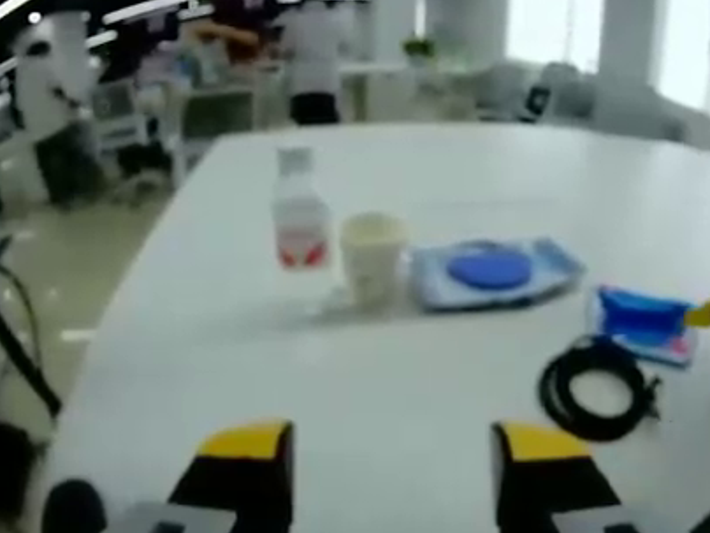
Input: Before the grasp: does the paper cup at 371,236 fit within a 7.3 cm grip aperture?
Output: Yep.
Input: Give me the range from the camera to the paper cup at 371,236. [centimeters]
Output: 36.7
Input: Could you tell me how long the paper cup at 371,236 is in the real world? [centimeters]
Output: 10.0
